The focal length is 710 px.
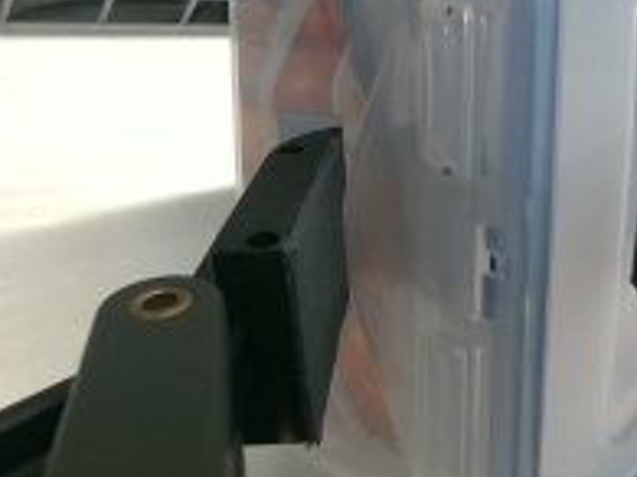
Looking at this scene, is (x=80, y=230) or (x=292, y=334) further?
(x=80, y=230)

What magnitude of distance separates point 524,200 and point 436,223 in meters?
0.020

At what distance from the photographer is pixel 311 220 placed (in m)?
0.094

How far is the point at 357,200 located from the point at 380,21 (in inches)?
1.39

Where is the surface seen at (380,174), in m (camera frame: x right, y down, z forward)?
(0.012, -0.012, 0.132)

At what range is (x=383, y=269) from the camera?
0.136 meters

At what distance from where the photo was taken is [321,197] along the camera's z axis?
101 millimetres

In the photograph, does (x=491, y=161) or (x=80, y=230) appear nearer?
(x=491, y=161)

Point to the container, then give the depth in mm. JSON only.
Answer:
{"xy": [605, 27], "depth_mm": 123}

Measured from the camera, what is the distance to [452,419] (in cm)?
12.8

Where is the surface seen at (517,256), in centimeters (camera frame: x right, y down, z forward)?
(3.1, 0.3, 10.7)

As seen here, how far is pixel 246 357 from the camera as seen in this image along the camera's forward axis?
0.086m

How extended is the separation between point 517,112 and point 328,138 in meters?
0.034

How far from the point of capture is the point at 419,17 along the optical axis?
113 millimetres

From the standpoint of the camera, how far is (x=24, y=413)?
7.8cm

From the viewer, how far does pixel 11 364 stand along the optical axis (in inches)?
13.47

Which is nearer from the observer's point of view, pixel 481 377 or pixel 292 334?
pixel 292 334
